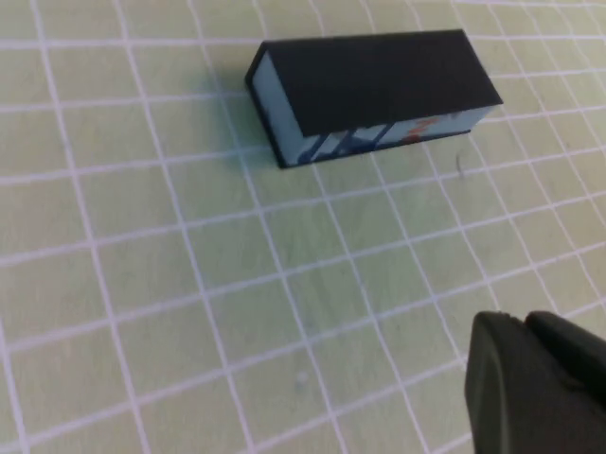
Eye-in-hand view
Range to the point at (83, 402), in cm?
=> ~25.8 centimeters
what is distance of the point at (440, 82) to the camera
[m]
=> ~0.388 meters
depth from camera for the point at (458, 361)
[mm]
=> ~347 millimeters
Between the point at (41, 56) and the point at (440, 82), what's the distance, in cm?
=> ~25.0 centimeters
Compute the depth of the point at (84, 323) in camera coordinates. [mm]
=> ~283 millimeters
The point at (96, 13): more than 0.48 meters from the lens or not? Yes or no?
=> no
